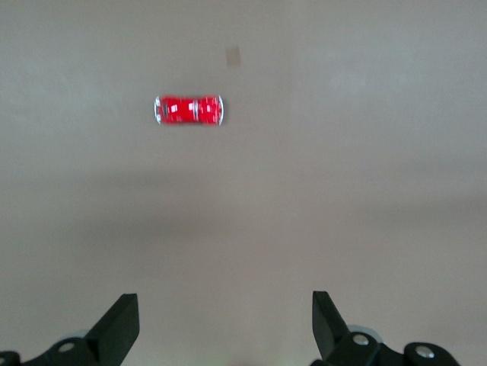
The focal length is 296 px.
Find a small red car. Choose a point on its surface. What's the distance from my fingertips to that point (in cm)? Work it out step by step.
Where the fingertips would meet: at (227, 298), depth ≈ 16.4 cm
Small red car: at (189, 110), depth ≈ 48.9 cm
Forward = object depth - fingertip depth = 48.9 - 16.4 = 32.5 cm
Right of the fingertips ≈ -8.4 cm
Down from the fingertips ≈ -18.7 cm
Distance = √(forward² + right² + down²) = √(32.5² + (-8.4)² + (-18.7)²) = 38.4 cm
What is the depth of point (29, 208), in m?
0.55
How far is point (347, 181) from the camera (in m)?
0.53
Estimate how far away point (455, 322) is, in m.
0.59
